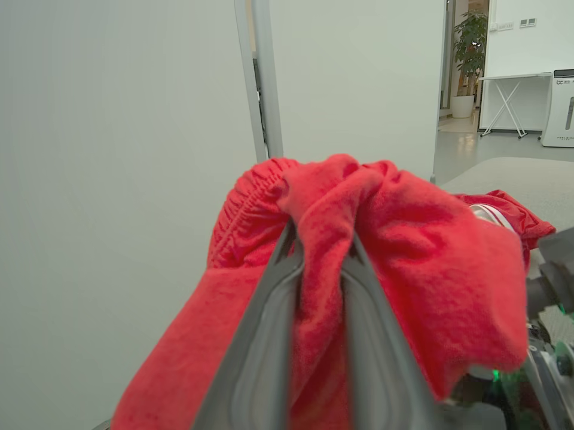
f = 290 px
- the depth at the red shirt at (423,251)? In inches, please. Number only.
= 3.5
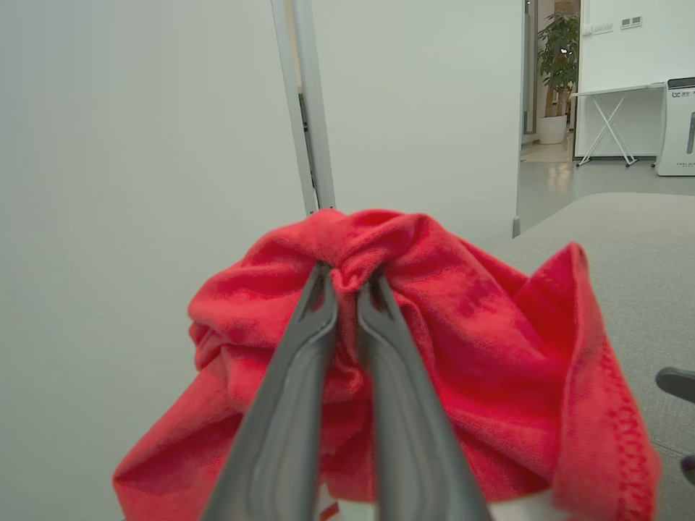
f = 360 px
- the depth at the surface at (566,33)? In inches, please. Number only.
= 162.5
